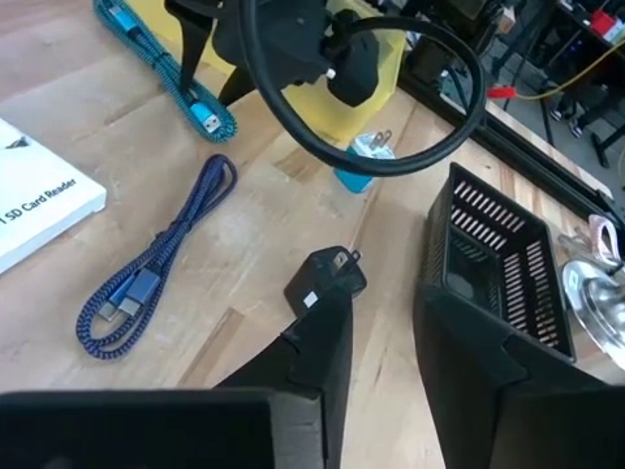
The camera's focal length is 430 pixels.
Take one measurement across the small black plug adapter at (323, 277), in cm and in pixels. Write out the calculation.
Physical size ≈ 4.9 cm
Opposite edges: (285, 292), (358, 265)
Size in pixels = √((358 - 285)² + (292 - 265)²) = 78 px
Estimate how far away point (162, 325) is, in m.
0.215
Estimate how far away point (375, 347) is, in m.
0.275
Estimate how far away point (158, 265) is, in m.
0.222
